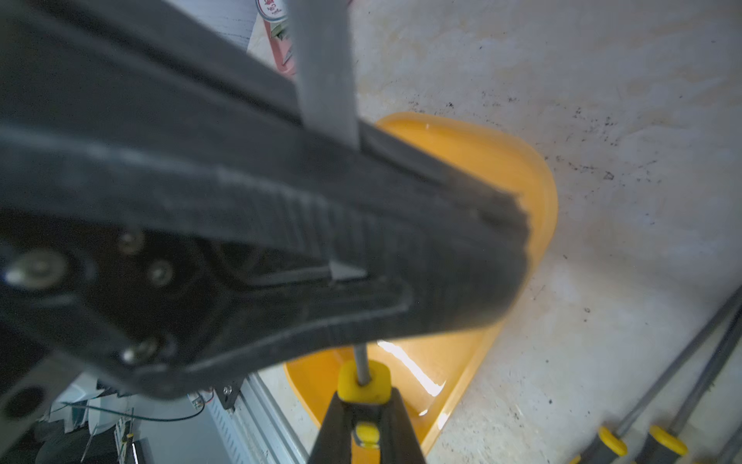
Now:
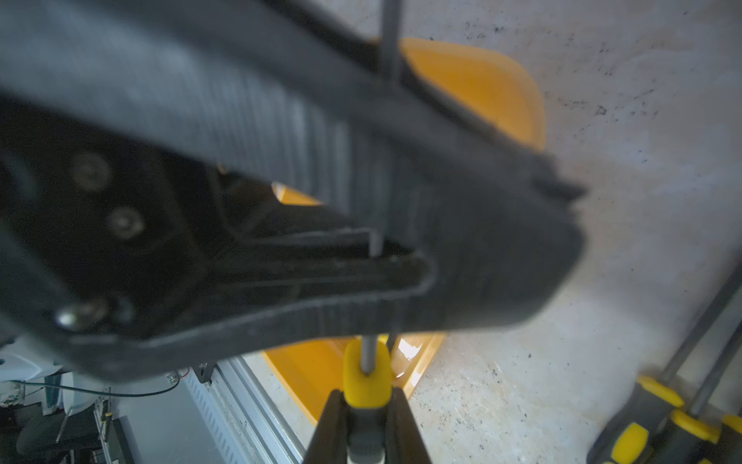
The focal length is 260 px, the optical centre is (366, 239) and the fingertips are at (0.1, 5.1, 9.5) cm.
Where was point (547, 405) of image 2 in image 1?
[569, 452]
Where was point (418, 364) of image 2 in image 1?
[444, 406]
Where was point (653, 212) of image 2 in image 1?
[663, 271]
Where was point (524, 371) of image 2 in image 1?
[545, 416]
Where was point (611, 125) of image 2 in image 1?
[619, 189]
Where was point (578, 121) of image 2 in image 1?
[588, 184]
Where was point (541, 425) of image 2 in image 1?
out of view
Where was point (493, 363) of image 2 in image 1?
[514, 407]
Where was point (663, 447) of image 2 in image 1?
out of view
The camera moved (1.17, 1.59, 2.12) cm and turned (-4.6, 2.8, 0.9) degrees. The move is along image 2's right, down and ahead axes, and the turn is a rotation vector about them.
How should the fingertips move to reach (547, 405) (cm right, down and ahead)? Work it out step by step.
In image 1: (569, 452)
Lens distortion: small
With the camera's turn undone = (569, 452) rotated by (4.6, -2.8, -0.9) degrees = (541, 410)
Shift in x = 541 - 547 = -6 px, too small to triangulate
Depth by eye ~ 16.3 cm
Right of the camera ~ 11.4 cm
Down from the camera ~ 9.7 cm
From the fingertips = (right, down, depth) - fingertips = (11.4, 9.7, 16.3) - (0.1, 5.1, 9.5) = (11.3, 4.6, 6.8) cm
Is that point where the fingertips would close? no
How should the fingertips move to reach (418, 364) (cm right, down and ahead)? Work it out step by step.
In image 1: (444, 406)
Lens distortion: small, but non-square pixels can throw off triangulation
Depth by eye ~ 14.7 cm
Right of the camera ~ 2.9 cm
Down from the camera ~ 6.6 cm
From the fingertips = (right, down, depth) - fingertips = (2.9, 6.6, 14.7) - (0.1, 5.1, 9.5) = (2.8, 1.5, 5.2) cm
Is that point where the fingertips would close? no
